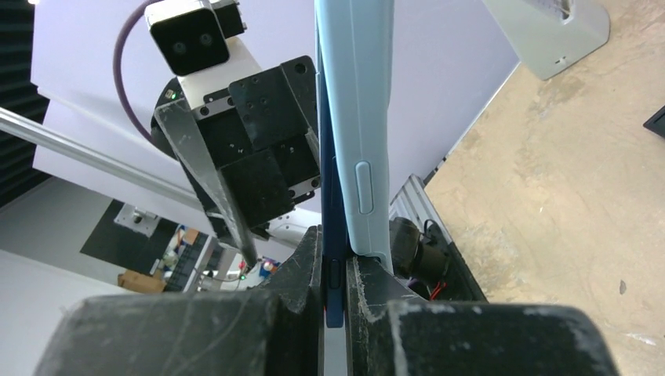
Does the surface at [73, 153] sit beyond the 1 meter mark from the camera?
no

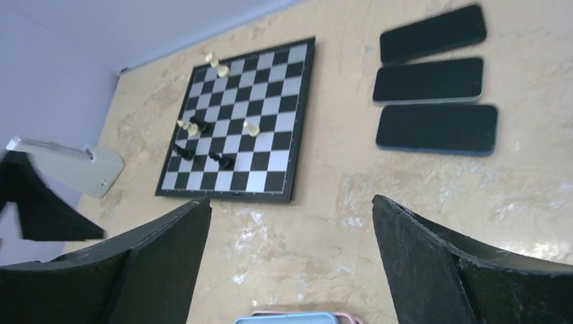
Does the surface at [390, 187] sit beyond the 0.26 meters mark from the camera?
yes

